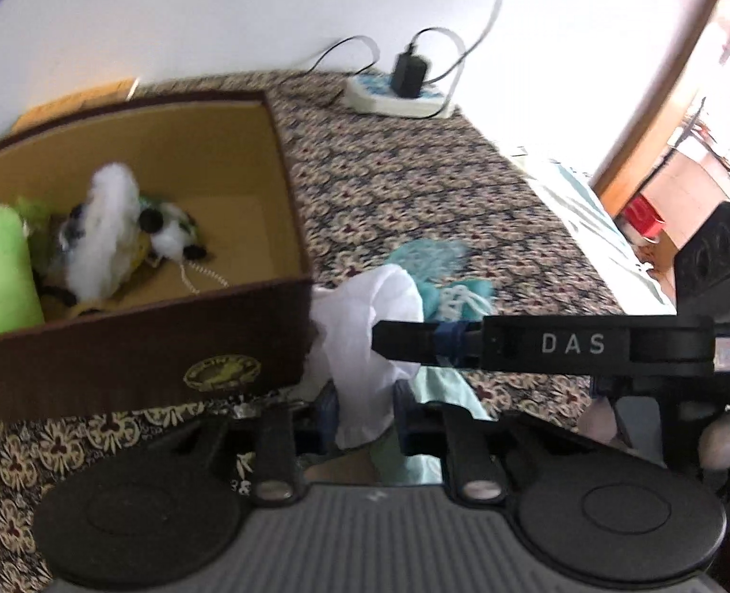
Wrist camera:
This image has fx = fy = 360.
Compute the depth of the white soft bag located at (369, 337) in camera coordinates. Give it in cm. No need to be exact.
16 centimetres.

Compute the depth of the white-and-black plush located at (112, 237) in camera coordinates. Give it in cm. No need to be exact.
19 centimetres.

Compute the depth of point (351, 364) in camera coordinates. Give it in cm. No need to be exact.
15 centimetres.

